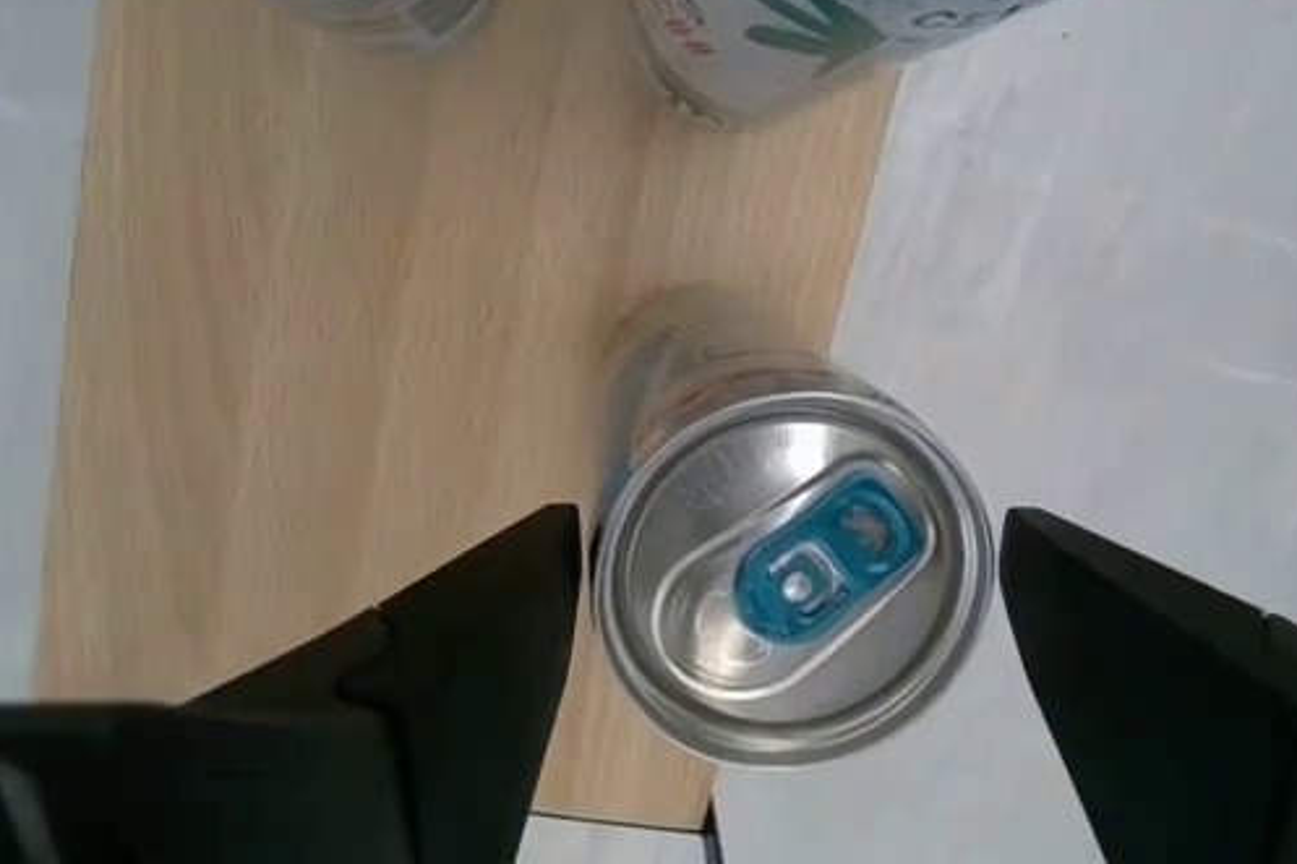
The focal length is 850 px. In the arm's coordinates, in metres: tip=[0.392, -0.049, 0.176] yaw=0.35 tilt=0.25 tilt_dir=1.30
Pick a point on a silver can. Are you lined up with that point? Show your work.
Silver can: at (792, 567)
Spot straight below the gripper: (799, 543)
Offset right in the picture ≈ -0.001 m
Offset up in the picture ≈ -0.003 m
Picture right, in the arm's axes = (cos(yaw), sin(yaw)) = (cos(0.35), sin(0.35)) = (0.939, 0.343)
Picture up, in the arm's axes = (-sin(yaw), cos(yaw)) = (-0.343, 0.939)
Move = offset right × picture right + offset up × picture up = -0.001 × (0.939, 0.343) + (-0.003) × (-0.343, 0.939) = (0.000, -0.003) m
Target = tip + move = (0.392, -0.049) + (0.000, -0.003) = (0.392, -0.052) m
Distance to move = √(0.000² + (-0.003)²) = 0.003 m
Lined up (within 0.02 m)? 0.003 < 0.02, so yes
